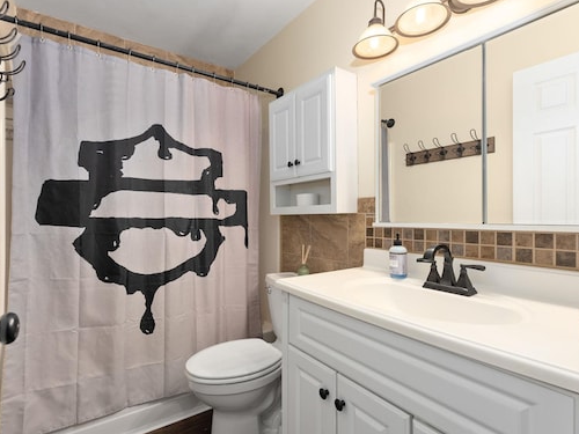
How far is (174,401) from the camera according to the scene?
1.74m

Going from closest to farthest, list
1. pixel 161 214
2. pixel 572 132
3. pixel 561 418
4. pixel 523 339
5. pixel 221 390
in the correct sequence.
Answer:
pixel 561 418 → pixel 523 339 → pixel 572 132 → pixel 221 390 → pixel 161 214

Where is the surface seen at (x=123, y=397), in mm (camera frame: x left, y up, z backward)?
(898, -971, -1576)

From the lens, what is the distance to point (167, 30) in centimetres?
207

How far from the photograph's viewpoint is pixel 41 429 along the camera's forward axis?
4.47 ft

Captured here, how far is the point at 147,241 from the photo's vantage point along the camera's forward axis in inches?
66.3

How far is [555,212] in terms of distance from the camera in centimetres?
100

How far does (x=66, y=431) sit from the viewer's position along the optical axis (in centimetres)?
144

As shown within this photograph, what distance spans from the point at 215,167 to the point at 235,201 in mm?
264

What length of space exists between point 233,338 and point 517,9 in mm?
2099

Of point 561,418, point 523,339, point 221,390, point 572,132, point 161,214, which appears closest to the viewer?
point 561,418

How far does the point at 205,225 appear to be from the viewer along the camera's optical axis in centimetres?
190

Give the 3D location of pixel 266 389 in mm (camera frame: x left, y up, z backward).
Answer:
(116, -845, -1479)

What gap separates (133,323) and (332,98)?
161 cm

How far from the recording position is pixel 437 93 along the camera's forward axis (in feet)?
4.29

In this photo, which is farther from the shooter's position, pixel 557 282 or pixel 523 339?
pixel 557 282

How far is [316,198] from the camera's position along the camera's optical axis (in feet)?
5.80

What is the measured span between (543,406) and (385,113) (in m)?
1.22

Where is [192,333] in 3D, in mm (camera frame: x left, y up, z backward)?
(598, -716, -1822)

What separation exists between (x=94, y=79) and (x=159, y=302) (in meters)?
1.28

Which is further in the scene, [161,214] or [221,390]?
[161,214]

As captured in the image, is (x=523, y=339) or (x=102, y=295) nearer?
(x=523, y=339)

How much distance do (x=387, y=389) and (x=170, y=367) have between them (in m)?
1.36
